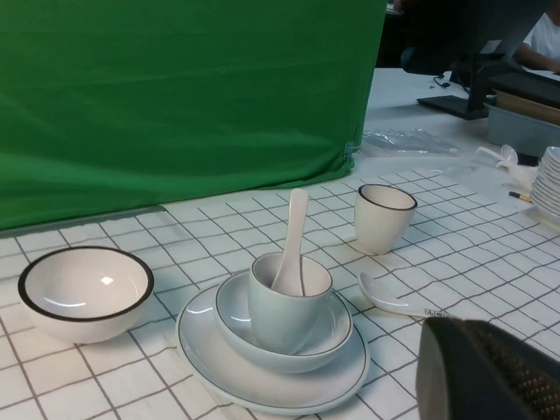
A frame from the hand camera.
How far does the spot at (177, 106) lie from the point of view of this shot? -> Roughly 68.1 centimetres from the viewpoint.
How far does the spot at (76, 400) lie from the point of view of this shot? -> Roughly 40.8 centimetres from the viewpoint.
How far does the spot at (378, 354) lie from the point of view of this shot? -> Roughly 52.4 centimetres from the viewpoint.
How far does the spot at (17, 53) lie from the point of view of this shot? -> Roughly 53.8 centimetres from the viewpoint.
